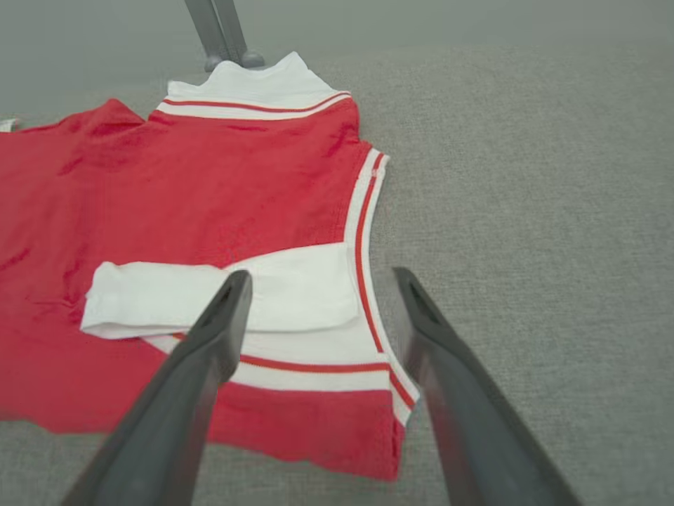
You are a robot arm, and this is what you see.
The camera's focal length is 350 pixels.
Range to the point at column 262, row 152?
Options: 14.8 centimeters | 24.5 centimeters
24.5 centimeters
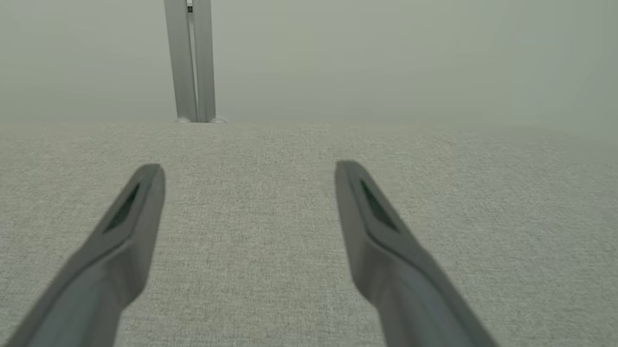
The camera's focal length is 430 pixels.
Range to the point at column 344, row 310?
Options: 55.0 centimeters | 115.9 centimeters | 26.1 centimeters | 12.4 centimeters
26.1 centimeters
